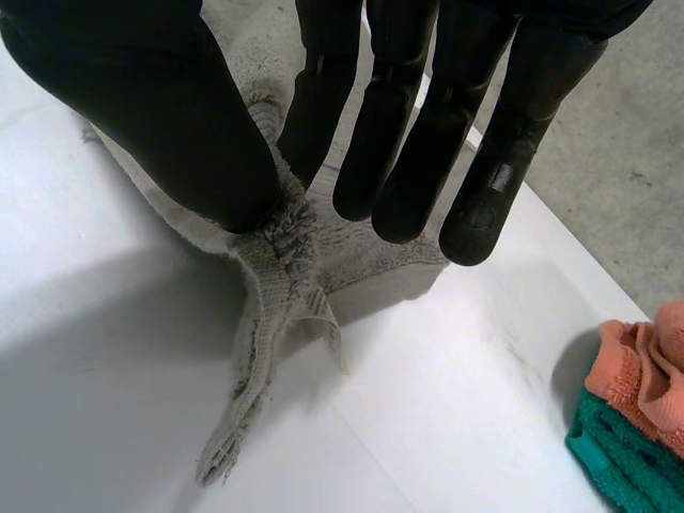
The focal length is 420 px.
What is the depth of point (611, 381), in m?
0.251
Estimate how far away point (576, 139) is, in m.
0.568
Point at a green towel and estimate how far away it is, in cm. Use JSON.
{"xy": [637, 472], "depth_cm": 23.8}
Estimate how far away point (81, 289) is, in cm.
14.8
